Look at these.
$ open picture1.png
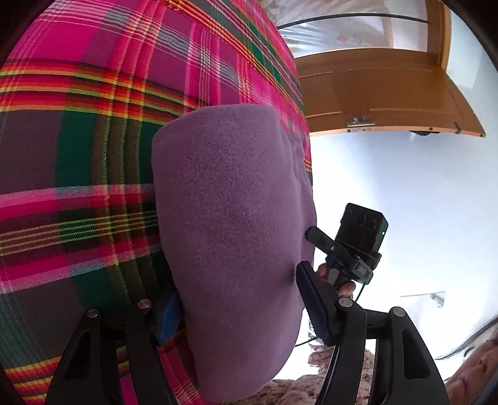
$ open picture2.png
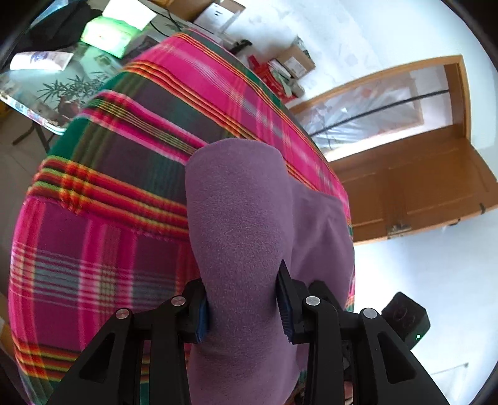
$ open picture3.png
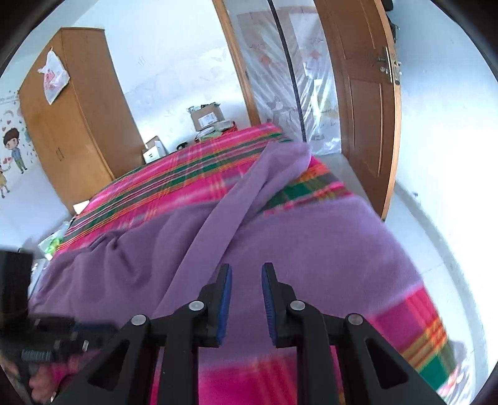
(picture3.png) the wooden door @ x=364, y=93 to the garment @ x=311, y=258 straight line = 123.1cm
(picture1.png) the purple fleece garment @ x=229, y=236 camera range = 9.3cm
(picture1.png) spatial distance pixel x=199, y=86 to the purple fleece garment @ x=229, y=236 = 13.0cm
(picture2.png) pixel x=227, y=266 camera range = 9.4cm
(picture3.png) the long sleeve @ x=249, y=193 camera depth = 25.2cm
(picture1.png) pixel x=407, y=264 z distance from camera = 95.0cm
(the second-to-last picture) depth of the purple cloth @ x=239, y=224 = 10.1cm
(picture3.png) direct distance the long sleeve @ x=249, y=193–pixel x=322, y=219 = 10.0cm
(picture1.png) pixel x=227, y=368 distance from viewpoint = 9.6cm
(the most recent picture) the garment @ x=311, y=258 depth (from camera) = 17.7cm
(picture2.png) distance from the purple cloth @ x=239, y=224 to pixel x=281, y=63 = 120.7cm
